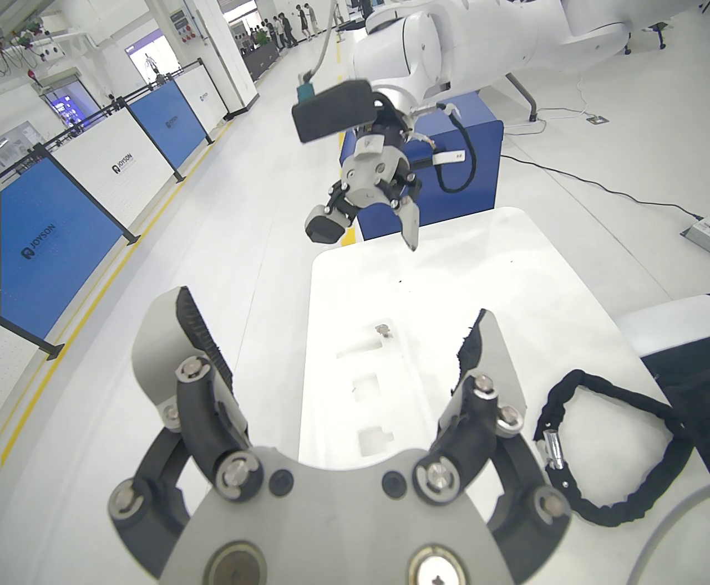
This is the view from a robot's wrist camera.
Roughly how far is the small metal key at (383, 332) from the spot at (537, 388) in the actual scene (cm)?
27.9
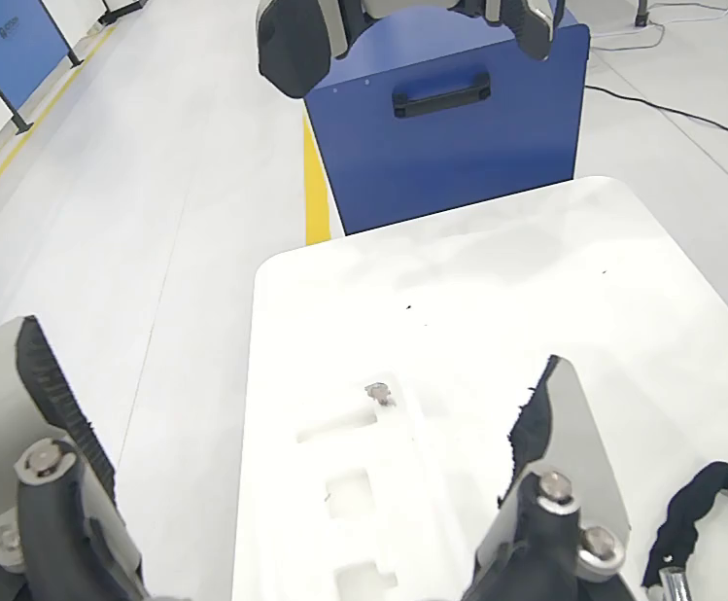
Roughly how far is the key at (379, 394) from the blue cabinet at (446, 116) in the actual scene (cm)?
45.9
